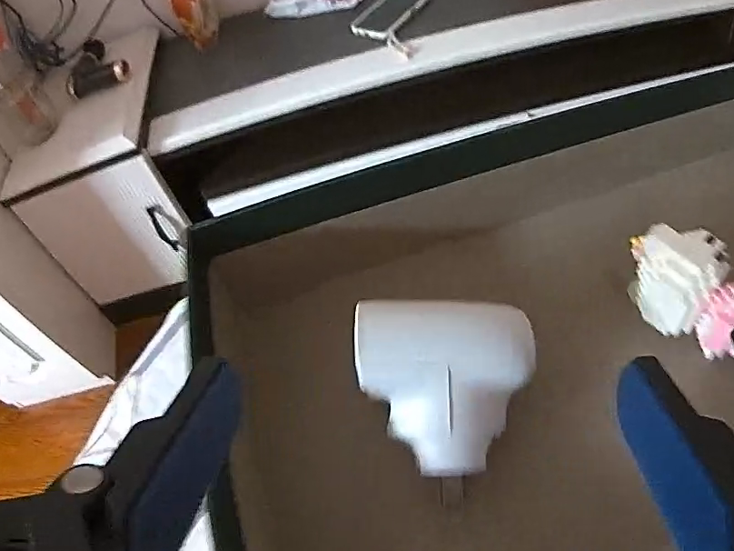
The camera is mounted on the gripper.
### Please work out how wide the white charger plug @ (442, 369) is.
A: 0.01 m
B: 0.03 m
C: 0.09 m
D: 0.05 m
D

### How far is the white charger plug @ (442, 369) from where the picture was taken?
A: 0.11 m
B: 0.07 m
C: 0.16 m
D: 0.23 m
C

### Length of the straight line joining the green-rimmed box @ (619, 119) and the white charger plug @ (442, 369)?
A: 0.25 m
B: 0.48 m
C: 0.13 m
C

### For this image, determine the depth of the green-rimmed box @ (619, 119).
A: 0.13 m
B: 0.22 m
B

